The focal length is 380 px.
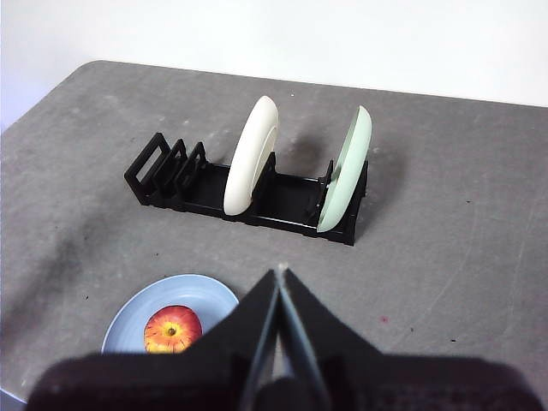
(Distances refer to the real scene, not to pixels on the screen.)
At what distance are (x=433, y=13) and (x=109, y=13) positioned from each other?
756 mm

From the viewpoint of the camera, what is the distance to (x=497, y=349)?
19.49 inches

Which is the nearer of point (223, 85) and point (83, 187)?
point (83, 187)

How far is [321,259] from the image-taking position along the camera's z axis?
1.993 ft

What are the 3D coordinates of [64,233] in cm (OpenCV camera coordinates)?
(-38.6, 5.2, 69.3)

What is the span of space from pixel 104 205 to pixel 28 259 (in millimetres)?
151

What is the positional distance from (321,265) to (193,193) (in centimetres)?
27.6

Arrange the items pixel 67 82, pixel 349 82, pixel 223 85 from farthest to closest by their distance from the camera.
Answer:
1. pixel 67 82
2. pixel 223 85
3. pixel 349 82

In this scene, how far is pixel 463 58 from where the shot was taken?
753 millimetres

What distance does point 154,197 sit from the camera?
69.5cm

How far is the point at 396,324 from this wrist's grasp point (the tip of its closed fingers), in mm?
448

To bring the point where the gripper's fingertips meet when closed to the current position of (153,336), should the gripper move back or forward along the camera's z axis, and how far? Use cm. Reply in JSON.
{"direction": "forward", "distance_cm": 36.3}

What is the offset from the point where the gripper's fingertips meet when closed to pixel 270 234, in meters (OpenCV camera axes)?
(-0.018, 0.024, 0.514)

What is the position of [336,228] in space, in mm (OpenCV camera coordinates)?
(88, 38, 607)

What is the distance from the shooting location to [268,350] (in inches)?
3.94

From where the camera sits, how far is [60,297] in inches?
24.03

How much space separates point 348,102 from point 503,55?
0.982 feet

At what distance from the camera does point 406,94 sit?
0.841 meters

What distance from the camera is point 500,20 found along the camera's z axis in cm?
68.0

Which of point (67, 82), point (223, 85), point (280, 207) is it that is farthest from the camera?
point (67, 82)

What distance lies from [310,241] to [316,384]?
0.558 m

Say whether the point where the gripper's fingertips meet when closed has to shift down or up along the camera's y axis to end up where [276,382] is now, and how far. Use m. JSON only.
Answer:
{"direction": "down", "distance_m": 0.021}

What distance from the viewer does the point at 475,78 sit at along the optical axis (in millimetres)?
775

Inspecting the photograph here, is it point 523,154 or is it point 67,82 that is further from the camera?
point 67,82

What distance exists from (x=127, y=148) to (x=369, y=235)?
53.6cm

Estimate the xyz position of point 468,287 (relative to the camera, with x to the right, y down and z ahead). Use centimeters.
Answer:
(26.7, 11.8, 55.2)

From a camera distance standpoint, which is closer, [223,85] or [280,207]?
[280,207]
